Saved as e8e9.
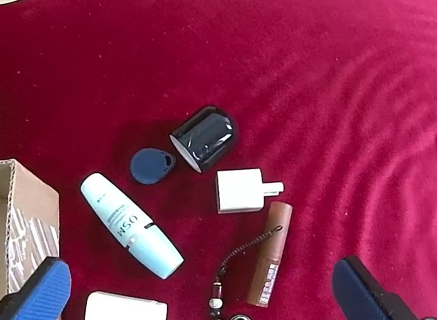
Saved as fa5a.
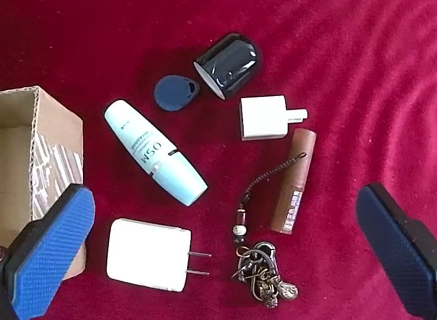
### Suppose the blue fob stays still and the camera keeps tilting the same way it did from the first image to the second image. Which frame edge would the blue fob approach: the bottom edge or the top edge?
the top edge

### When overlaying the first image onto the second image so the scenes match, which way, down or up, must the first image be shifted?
up

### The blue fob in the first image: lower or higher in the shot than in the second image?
lower

